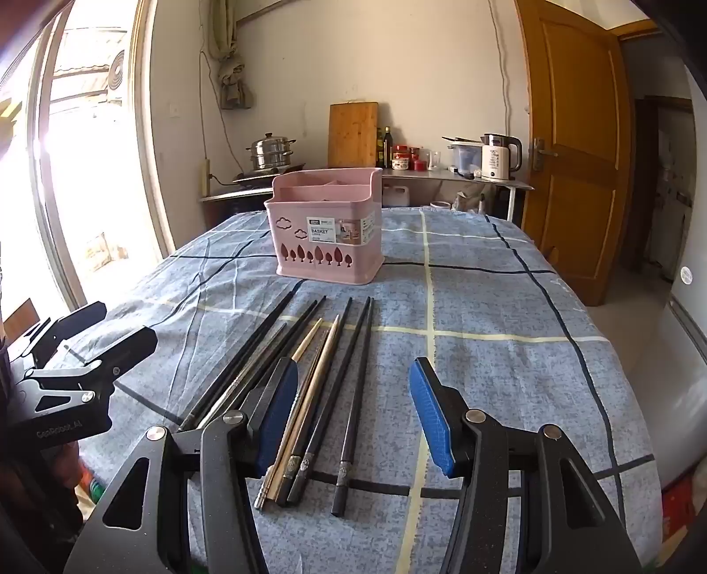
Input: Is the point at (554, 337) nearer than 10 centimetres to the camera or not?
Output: No
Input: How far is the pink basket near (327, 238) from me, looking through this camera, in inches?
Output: 13
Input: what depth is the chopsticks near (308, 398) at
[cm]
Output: 20
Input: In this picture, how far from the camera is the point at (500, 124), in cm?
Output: 124
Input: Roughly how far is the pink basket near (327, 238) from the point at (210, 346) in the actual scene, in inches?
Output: 7
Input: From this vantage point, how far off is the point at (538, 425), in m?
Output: 0.15
